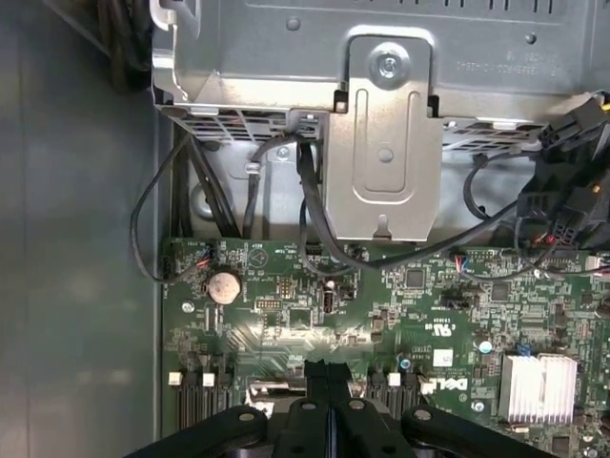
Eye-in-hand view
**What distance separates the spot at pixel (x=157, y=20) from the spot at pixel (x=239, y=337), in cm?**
19.5 cm

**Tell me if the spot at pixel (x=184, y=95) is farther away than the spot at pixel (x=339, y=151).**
Nope

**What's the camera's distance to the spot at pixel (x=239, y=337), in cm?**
24.7 cm

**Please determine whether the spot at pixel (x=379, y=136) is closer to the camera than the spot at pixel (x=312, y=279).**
Yep

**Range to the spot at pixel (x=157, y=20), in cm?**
9.5 cm

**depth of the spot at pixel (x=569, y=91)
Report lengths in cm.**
16.2 cm

